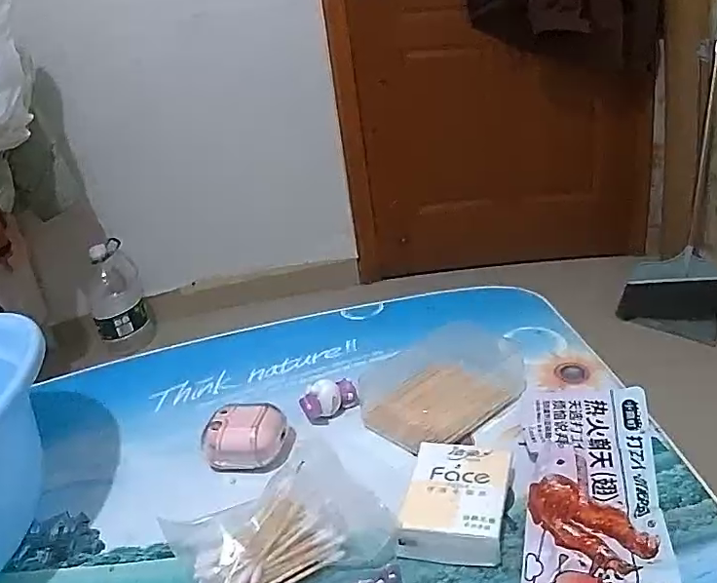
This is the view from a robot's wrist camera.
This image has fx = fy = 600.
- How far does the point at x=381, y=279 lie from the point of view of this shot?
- That's 179.8 cm.
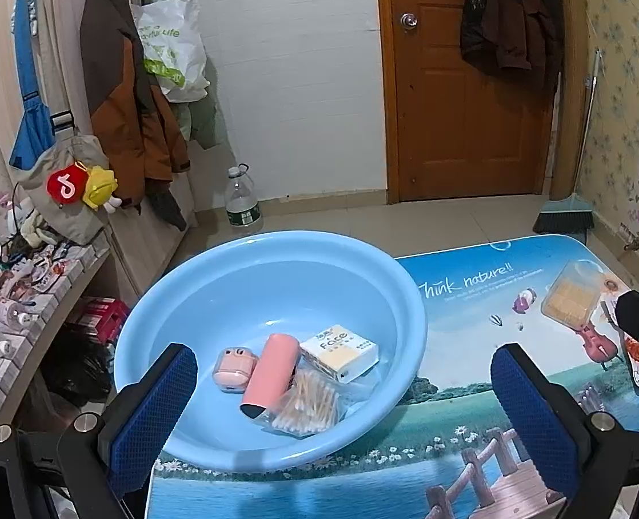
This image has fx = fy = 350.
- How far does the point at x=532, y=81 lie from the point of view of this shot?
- That's 118.2 cm.
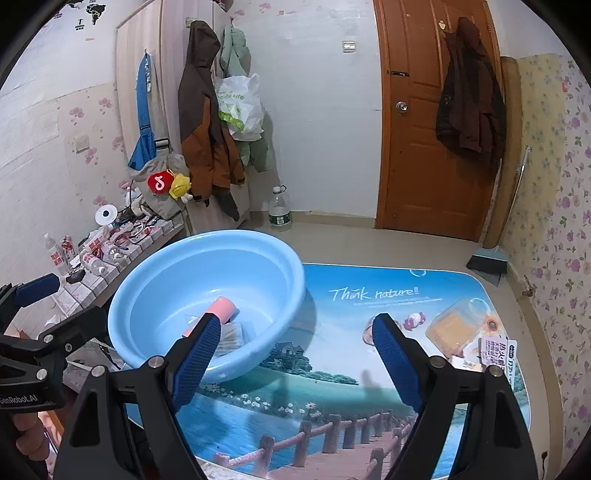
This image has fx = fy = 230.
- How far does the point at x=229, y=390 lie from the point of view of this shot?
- That's 22.6 cm.
